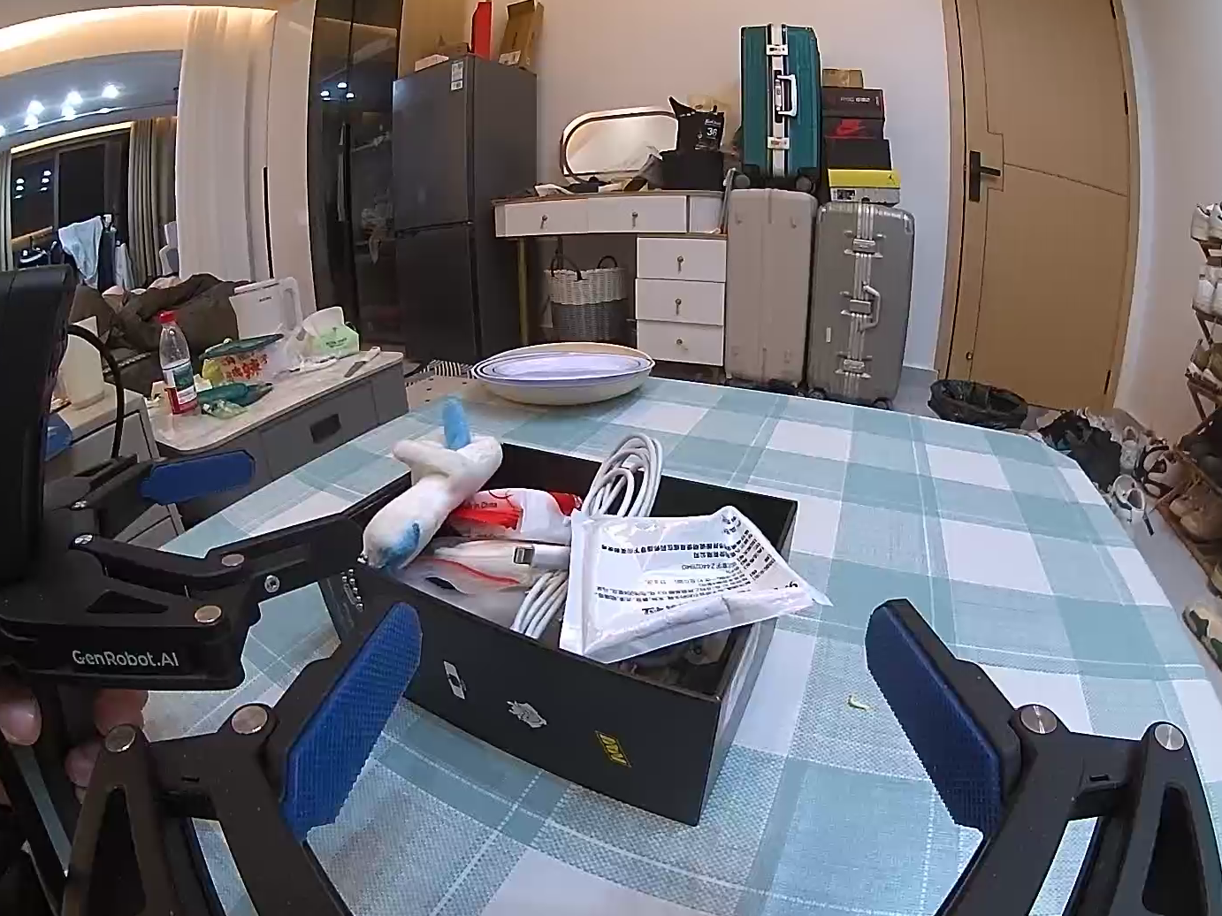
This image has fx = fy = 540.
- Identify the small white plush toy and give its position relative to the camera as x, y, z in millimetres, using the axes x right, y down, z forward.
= [-85, 3, 224]
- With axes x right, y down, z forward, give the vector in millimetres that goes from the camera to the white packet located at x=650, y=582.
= [2, 41, 172]
